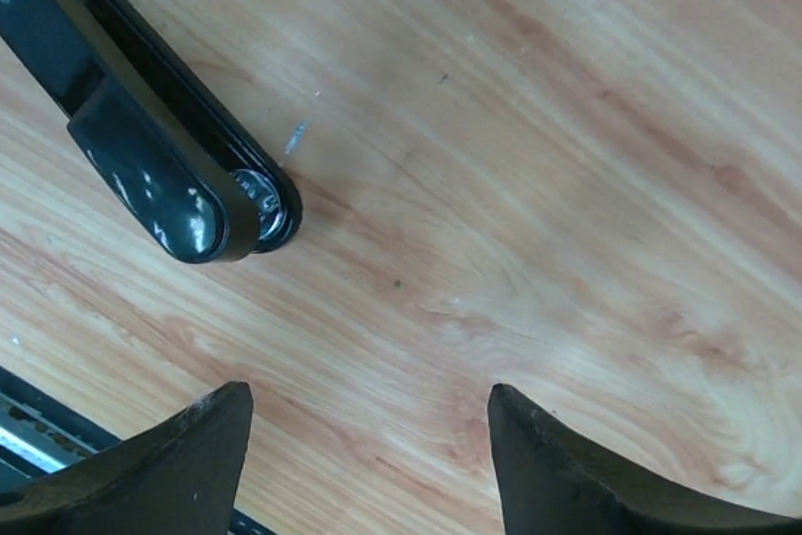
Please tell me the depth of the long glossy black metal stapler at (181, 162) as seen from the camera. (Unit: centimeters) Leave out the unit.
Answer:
17.6
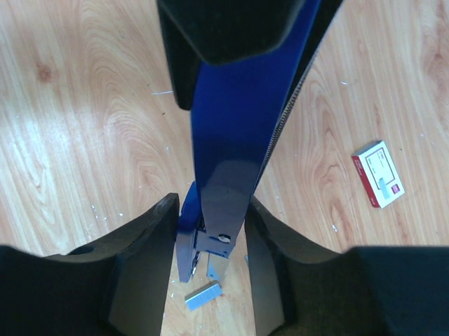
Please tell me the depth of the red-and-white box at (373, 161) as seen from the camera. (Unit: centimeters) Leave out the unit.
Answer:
30.6
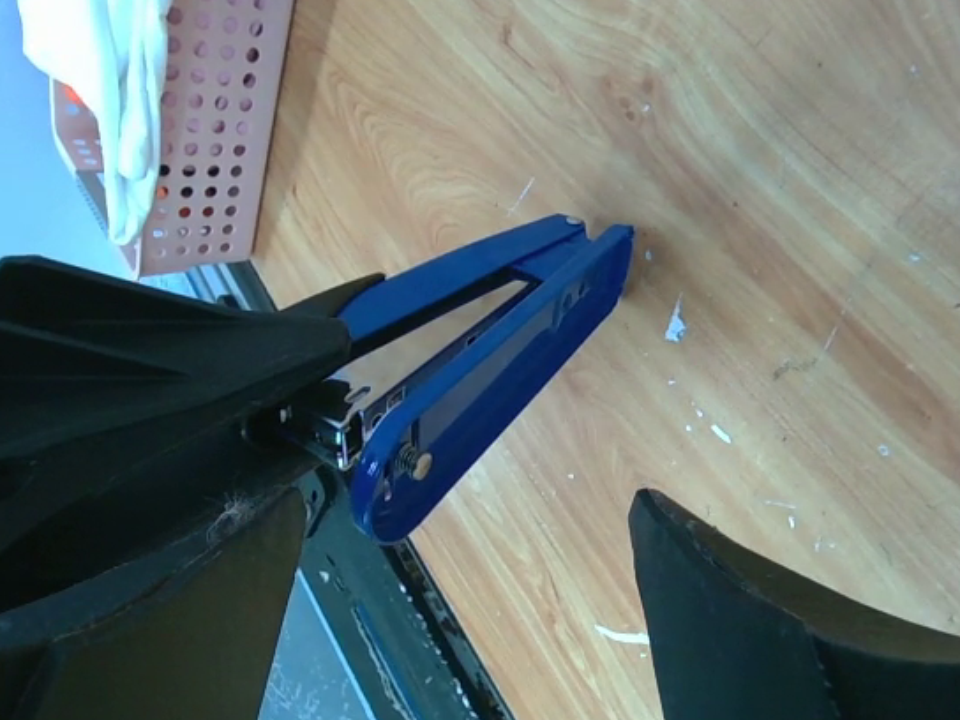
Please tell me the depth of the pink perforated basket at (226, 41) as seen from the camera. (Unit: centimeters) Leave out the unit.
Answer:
38.7
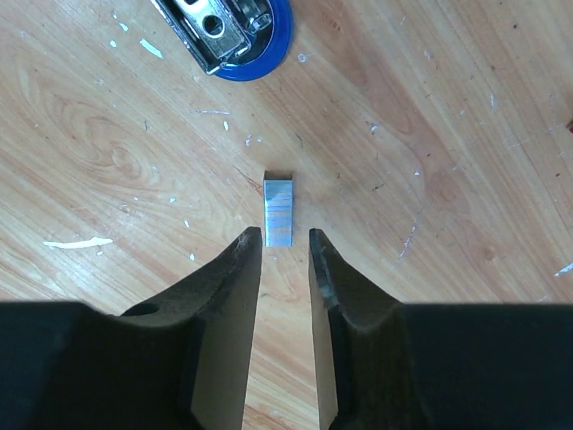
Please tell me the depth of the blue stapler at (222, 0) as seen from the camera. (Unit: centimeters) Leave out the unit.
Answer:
9.6
